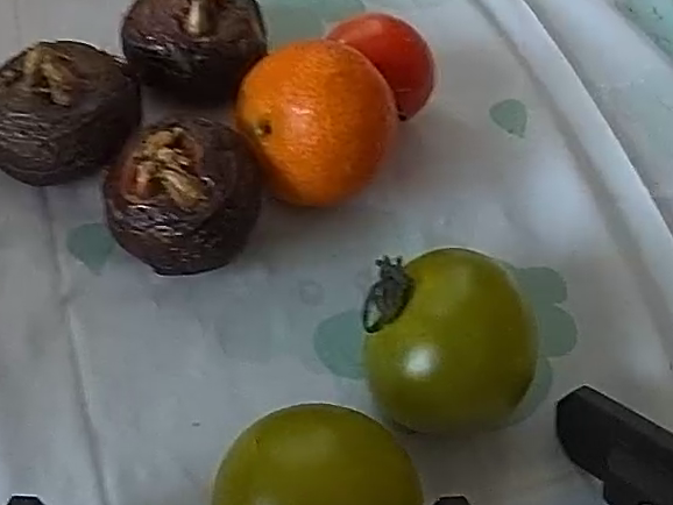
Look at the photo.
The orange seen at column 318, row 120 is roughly 3.3 centimetres across.
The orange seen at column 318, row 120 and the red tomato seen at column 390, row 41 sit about 4.2 centimetres from each other.
